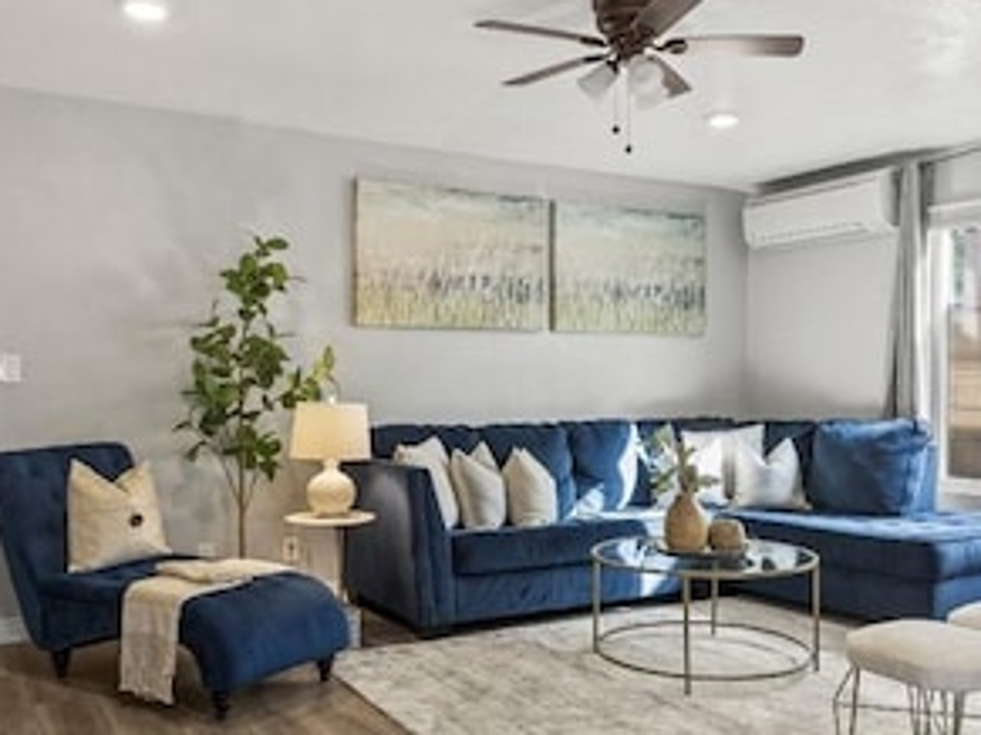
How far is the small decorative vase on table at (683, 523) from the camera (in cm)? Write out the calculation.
Edges: (685, 490), (685, 556)
Actual size ≈ 25.5 cm
Apparent size = 556 − 490 = 66 px
Focal length ≈ 1020 px
Depth = focal length × actual size / apparent size = 1020 × 25.5 / 66 = 394.1 cm
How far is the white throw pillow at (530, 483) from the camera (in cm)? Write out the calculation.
Edges: (522, 448), (532, 528)
Actual size ≈ 38.9 cm
Apparent size = √((532 − 522)² + (528 − 448)²) = 81 px
Depth = focal length × actual size / apparent size = 1020 × 38.9 / 81 = 489.9 cm
